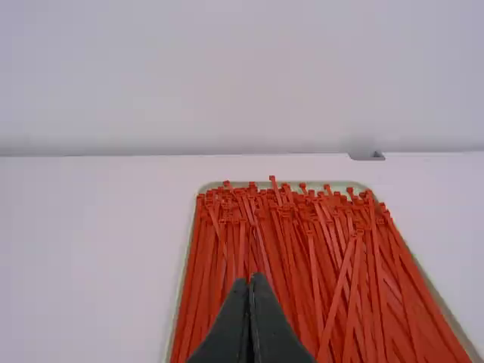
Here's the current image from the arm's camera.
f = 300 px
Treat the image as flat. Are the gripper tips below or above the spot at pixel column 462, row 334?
above
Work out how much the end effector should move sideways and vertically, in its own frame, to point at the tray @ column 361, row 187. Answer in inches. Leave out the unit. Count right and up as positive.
6.9, -5.3
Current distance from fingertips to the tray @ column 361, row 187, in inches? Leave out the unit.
16.0
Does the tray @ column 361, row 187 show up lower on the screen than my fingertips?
no
